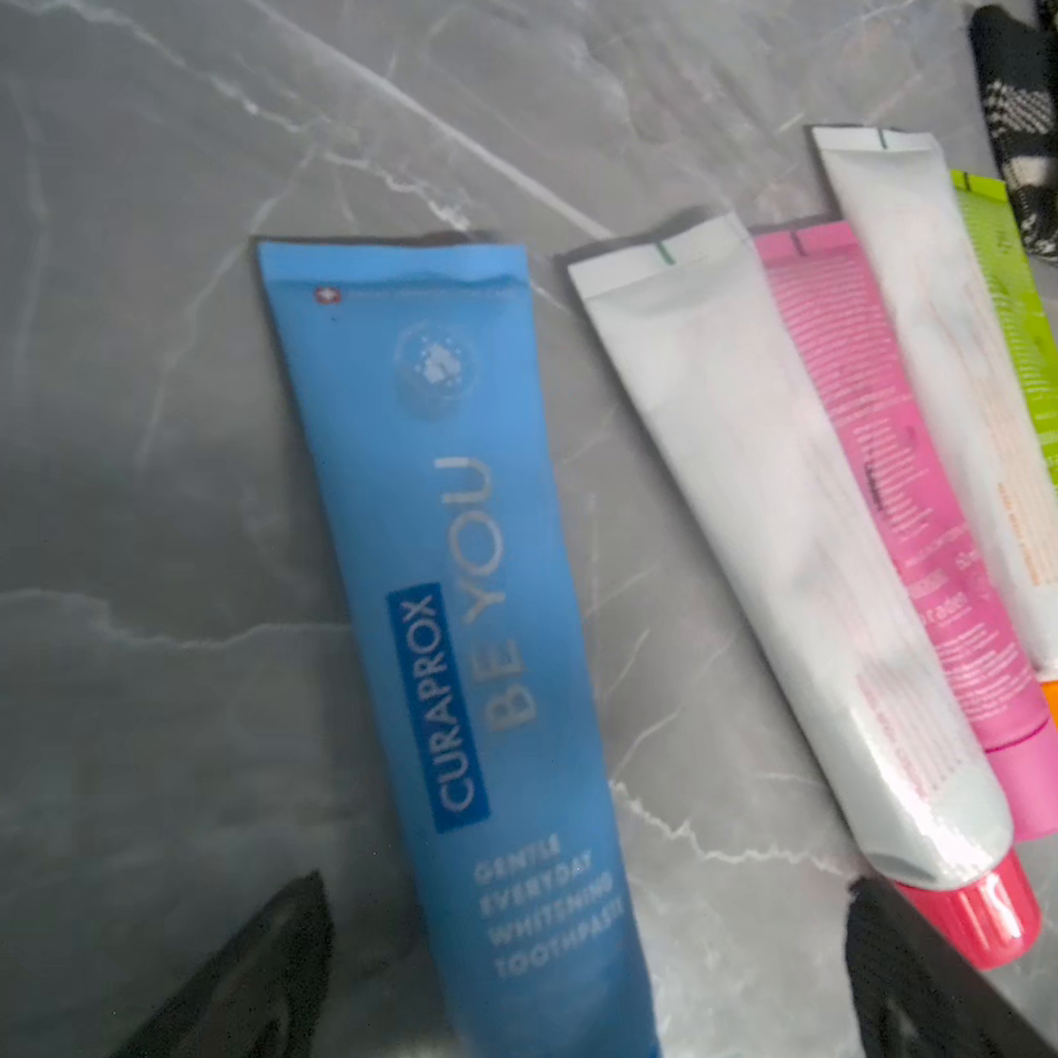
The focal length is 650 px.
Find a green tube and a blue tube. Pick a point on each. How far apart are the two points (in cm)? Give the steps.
Green tube: pixel (1049, 399), depth: about 19.0 cm
Blue tube: pixel (465, 600), depth: about 9.9 cm
Offset across the image: about 15.8 cm
Depth offset = 19.0 - 9.9 = 9.1 cm
Total distance = sqrt(offset across the image^2 + depth offset^2) = sqrt(15.8^2 + 9.1^2) = 18.2 cm
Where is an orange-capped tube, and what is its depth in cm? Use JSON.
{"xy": [971, 390], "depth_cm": 16.9}
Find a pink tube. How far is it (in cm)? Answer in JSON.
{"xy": [910, 522], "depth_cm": 15.3}
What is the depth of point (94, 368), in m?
0.092
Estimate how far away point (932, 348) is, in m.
0.170
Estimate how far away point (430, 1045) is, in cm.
10.3
